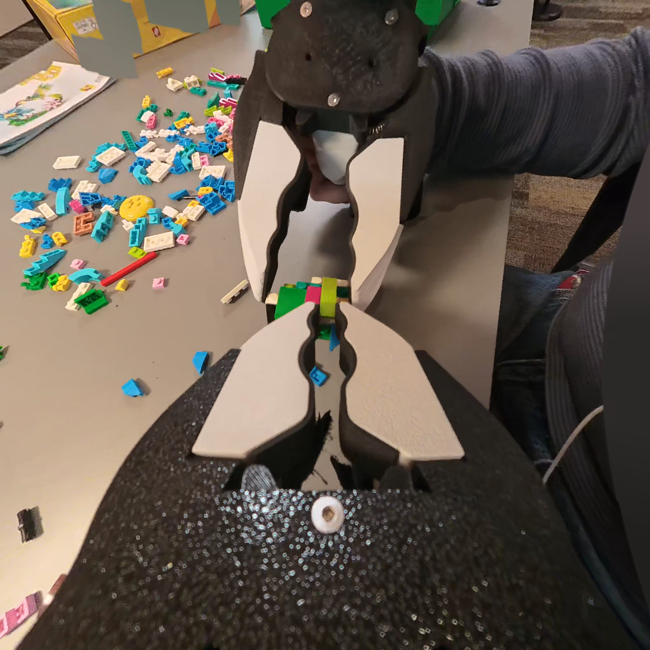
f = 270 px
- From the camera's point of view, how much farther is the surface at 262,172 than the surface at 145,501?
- about 3.5 in
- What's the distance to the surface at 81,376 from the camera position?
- about 7.5 in
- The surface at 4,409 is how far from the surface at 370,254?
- about 10.2 in
